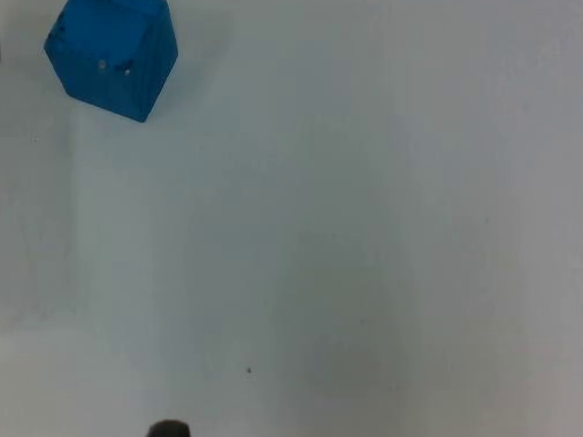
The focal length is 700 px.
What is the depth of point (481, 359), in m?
0.344
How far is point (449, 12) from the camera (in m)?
0.406
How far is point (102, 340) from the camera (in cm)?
36.1
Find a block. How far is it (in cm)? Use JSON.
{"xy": [109, 52], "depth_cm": 35.5}
